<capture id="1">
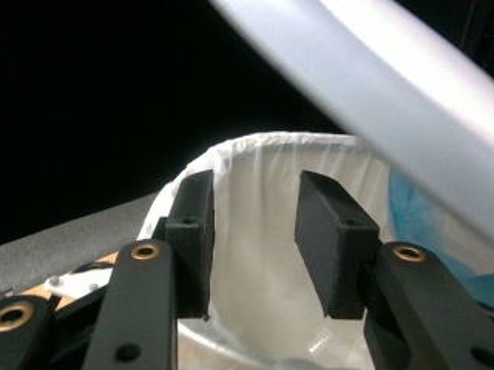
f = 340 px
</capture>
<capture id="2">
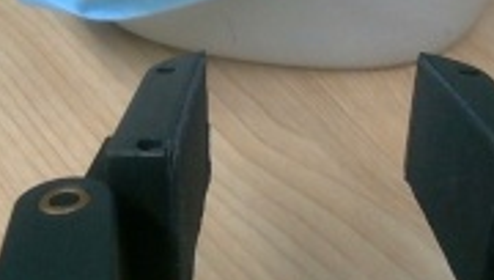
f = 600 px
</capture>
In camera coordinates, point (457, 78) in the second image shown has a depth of 9.2 cm.
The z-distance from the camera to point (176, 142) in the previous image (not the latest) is 123.9 cm.
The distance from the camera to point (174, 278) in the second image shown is 8.0 cm.
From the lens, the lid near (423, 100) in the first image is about 6.1 cm away.
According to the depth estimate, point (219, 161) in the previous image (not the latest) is 23.5 cm from the camera.
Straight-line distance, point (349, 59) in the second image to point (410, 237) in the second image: 7.1 cm.
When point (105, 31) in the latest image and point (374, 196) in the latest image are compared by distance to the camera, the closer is point (374, 196) in the latest image.
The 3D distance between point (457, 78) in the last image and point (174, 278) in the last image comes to 5.1 cm.
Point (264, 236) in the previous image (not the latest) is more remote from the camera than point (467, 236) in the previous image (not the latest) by 14.3 cm.
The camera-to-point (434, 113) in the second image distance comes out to 9.5 cm.
